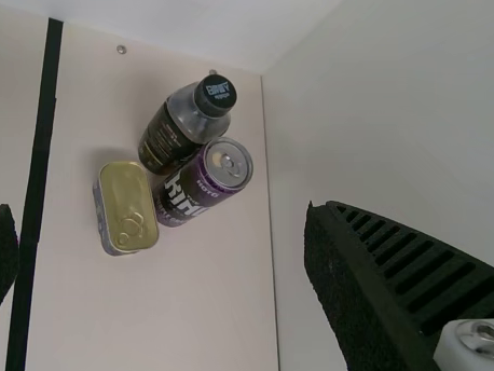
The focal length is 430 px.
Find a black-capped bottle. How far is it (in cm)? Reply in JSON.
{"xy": [192, 118], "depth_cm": 42.8}
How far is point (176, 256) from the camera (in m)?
0.518
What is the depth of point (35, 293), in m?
0.439
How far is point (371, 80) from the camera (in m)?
0.457
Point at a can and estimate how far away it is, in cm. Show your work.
Location: (220, 169)
Edges: (185, 165), (217, 204)
Size in the image = sqrt((217 - 185)**2 + (204 - 165)**2) = 50 px
Physical size ~ 5.1 cm
Depth = focal length * physical size / size in the image = 430 * 5.1 / 50 = 43.9 cm
